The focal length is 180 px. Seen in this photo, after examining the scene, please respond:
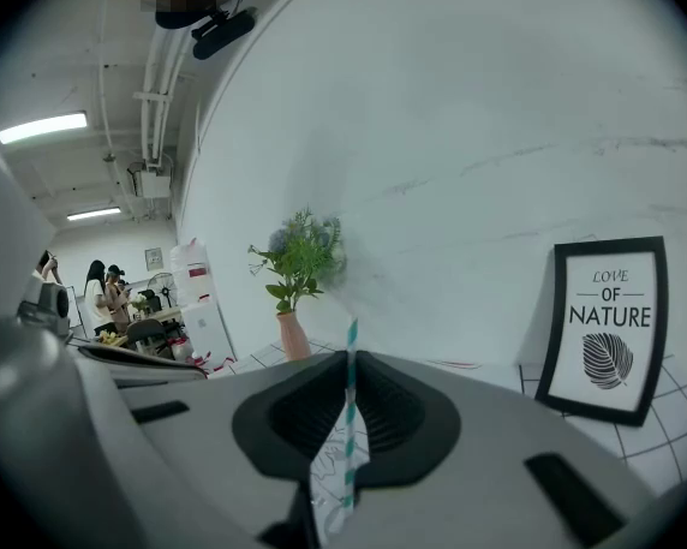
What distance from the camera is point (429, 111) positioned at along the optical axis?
21.5 centimetres

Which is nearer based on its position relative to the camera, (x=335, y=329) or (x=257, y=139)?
(x=335, y=329)

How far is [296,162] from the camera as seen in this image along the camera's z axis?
43.0cm

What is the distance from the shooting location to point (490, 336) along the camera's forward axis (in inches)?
9.13

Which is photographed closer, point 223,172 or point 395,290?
point 395,290

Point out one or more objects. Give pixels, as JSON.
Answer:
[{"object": "teal-and-white striped straw", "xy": [350, 418]}]

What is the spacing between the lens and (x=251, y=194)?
0.62 metres

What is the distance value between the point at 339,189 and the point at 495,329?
389mm

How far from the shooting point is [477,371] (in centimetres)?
23.7

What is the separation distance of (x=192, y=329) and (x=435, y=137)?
71.03 inches

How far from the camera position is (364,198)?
33.0cm

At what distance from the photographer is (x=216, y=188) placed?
2.999ft

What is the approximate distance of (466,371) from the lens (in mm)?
248

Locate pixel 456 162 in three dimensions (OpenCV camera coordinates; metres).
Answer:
(0.171, -0.167, 0.216)

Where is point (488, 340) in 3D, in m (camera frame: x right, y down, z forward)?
(0.230, 0.109, 0.235)

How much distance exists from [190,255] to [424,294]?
5.695ft

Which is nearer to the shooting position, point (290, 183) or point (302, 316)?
point (290, 183)

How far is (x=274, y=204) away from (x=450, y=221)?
1.628ft
